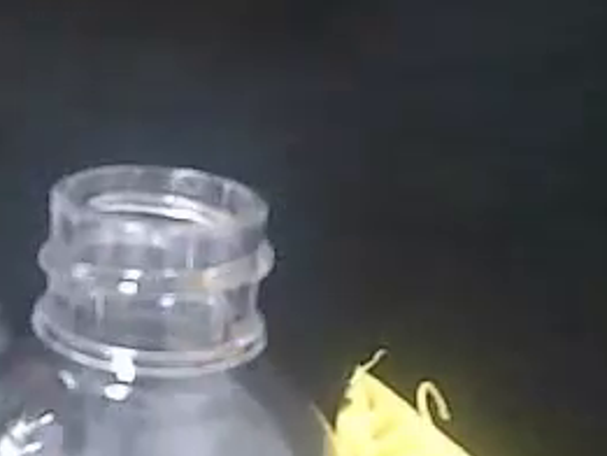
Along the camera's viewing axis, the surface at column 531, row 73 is 20.0cm out.
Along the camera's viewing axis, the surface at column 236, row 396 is 10.5cm out.
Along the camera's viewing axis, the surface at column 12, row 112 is 18.3cm out.
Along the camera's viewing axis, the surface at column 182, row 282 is 10.2cm out.
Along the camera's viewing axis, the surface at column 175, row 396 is 10.2cm out.
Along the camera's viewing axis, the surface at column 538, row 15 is 20.2cm out.
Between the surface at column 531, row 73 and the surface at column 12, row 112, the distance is 9.2cm.
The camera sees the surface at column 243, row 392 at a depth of 10.6cm.
